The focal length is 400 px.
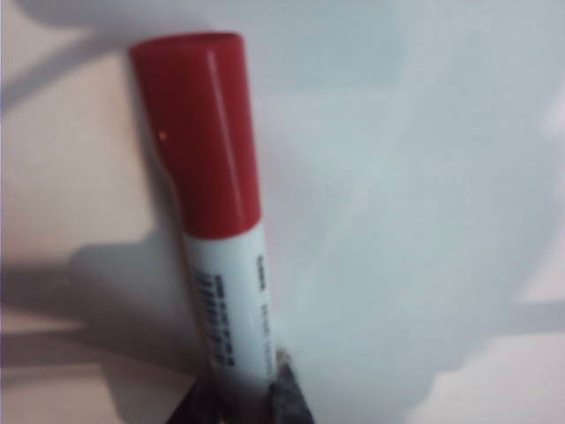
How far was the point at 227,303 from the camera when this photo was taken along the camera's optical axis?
0.075m

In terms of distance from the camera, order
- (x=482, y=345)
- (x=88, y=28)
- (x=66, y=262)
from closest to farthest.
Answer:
(x=88, y=28) → (x=66, y=262) → (x=482, y=345)

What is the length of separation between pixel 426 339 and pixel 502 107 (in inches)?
2.40

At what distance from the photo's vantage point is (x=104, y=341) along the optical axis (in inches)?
3.77

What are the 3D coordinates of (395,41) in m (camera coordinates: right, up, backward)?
(0.018, 0.028, -0.068)

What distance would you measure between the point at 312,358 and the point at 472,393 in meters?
0.052

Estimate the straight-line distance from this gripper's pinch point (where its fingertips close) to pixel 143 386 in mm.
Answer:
31

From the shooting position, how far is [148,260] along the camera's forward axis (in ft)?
0.281

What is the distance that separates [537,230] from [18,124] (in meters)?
0.107

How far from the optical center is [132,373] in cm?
10.2

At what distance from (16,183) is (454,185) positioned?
85 mm

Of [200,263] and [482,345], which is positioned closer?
[200,263]

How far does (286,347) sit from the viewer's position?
102 mm

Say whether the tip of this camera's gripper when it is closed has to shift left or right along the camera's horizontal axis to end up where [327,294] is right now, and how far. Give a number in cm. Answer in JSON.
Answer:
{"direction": "right", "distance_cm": 1.8}

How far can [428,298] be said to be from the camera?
9.8cm

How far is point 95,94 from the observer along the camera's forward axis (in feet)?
0.222

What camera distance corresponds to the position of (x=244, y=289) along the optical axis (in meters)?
0.075

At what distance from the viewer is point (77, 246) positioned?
0.271 feet

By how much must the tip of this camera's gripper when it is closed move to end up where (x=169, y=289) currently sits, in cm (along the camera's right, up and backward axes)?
(-1.7, 2.0, 0.6)

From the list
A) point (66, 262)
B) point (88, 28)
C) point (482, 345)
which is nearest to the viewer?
point (88, 28)

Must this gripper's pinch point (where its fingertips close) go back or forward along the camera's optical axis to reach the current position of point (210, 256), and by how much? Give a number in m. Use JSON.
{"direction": "back", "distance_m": 0.026}

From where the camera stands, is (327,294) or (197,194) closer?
(197,194)

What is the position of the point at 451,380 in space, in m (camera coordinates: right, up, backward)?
(0.047, -0.048, -0.115)

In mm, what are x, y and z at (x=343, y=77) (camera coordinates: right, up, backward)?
(10, 23, -70)

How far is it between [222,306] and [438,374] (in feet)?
0.237

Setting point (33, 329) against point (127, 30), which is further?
point (33, 329)

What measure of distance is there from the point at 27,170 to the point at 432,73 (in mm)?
75
